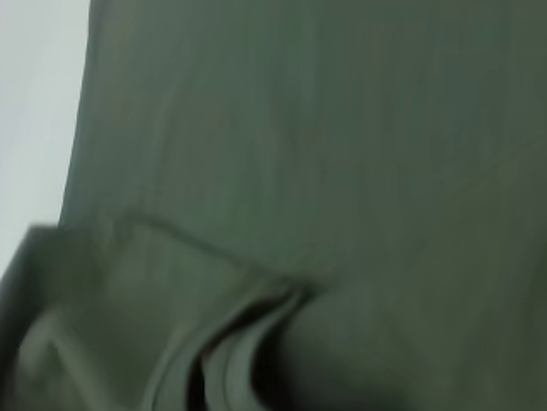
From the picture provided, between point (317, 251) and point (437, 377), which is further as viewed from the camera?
point (317, 251)

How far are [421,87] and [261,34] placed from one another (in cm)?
12.5

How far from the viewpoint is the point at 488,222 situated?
341 millimetres

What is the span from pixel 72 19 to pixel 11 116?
0.340ft

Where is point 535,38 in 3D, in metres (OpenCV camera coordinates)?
(0.086, -0.055, 0.346)

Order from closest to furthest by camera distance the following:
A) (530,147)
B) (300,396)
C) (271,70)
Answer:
1. (530,147)
2. (300,396)
3. (271,70)

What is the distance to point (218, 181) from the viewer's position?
491 mm

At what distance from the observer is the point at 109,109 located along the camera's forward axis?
0.609m

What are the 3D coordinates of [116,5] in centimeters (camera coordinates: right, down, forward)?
(-9.7, -12.4, 63.9)

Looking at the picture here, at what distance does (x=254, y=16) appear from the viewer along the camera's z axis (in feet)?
1.641

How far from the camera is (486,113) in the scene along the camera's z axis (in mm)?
356

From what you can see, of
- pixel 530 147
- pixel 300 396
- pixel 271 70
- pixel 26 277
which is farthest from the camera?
pixel 26 277

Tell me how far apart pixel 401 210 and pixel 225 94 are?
6.09 inches

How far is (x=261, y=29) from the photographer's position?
49.1cm

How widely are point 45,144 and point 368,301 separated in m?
0.369

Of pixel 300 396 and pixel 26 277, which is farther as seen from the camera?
pixel 26 277

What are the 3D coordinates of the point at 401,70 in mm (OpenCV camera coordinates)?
(49, -52, 400)

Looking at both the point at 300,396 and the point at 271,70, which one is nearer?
the point at 300,396

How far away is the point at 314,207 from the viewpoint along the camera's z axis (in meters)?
0.424

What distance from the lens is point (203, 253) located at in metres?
0.475

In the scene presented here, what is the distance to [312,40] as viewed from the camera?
0.455 meters

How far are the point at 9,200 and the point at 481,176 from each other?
44.7 cm
